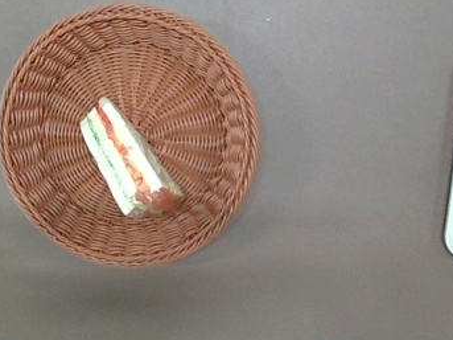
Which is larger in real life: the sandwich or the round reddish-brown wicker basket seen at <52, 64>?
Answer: The round reddish-brown wicker basket
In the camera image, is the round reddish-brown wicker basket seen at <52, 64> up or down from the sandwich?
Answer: Up
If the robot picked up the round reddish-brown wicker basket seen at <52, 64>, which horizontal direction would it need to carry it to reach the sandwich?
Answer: Right
